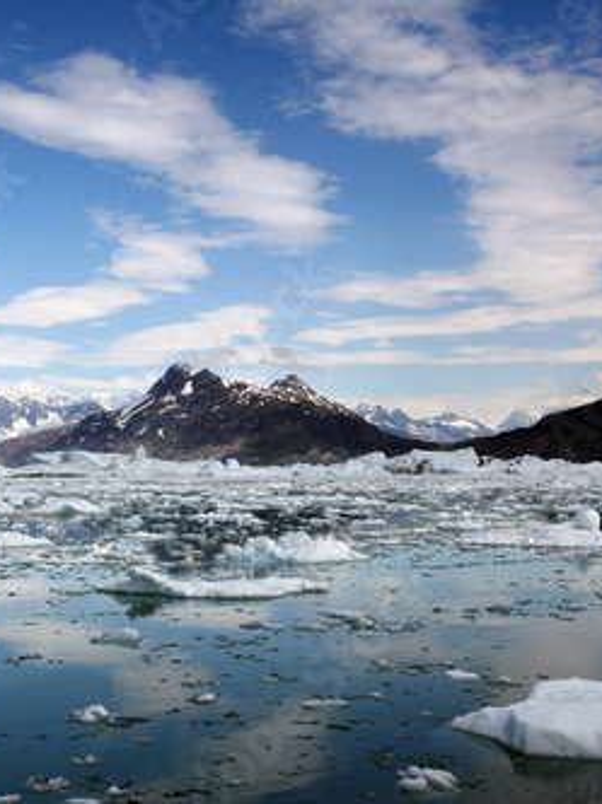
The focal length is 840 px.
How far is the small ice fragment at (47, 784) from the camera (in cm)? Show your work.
Opposite edges: (24, 784), (69, 784)
Physical span ≈ 37.2 cm
Apparent span = 69 − 24 = 45 px
Distance from the camera = focal length × physical span / apparent span = 840 × 37.2 / 45 = 694.4 cm
